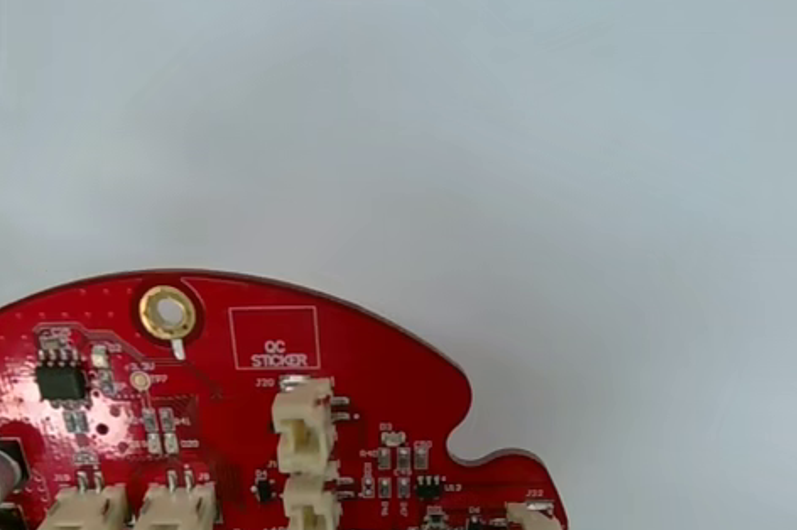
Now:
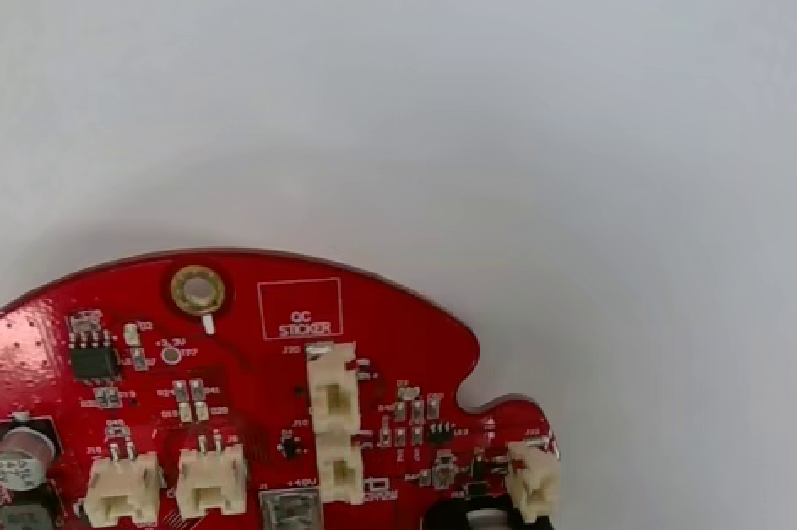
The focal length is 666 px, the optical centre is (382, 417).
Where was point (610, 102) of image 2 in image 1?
[533, 195]
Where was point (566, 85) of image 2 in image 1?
[501, 184]
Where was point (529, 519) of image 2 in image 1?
moved
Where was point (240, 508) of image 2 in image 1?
moved
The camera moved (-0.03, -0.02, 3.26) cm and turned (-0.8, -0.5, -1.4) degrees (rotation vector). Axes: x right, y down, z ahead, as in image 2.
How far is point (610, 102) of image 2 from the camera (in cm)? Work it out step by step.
In image 1: (533, 195)
Lens distortion: small
Without the rotation = (533, 195) rotated by (0.8, 0.5, 1.4) degrees = (545, 188)
Shift in y = 188 - 102 = 86 px
Pixels from centre = 188 - 417 = -229 px
Depth = (focal length × move down - pixels from centre × move ahead) / shift = (666 × (-0.02) - (-229) × 3.26) / 86 = (-13.32 - (-746.54)) / 86 = 733.22 / 86 = 8.5 cm
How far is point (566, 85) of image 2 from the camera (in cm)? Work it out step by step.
In image 1: (501, 184)
Lens distortion: small
Without the rotation = (501, 184) rotated by (0.8, 0.5, 1.4) degrees = (513, 176)
Shift in y = 176 - 85 = 91 px
Pixels from centre = 176 - 417 = -241 px
Depth = (focal length × move down - pixels from centre × move ahead) / shift = (666 × (-0.02) - (-241) × 3.26) / 91 = (-13.32 - (-785.66)) / 91 = 772.34 / 91 = 8.5 cm
